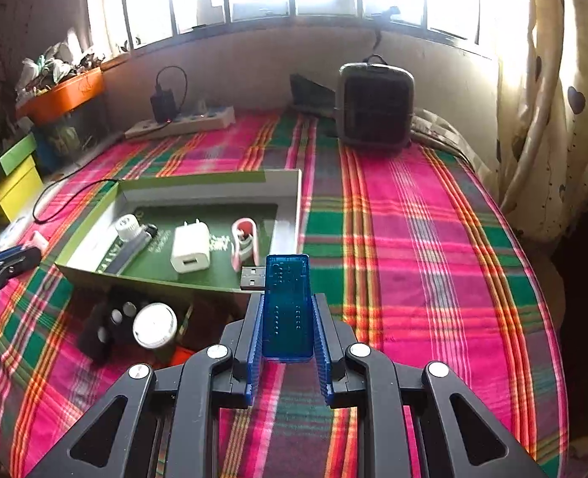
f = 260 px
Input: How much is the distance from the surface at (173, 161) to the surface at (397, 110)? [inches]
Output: 13.9
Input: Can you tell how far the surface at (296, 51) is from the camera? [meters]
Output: 0.433
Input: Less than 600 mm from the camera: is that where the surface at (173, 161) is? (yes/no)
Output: yes
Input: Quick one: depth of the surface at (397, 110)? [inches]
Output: 12.5
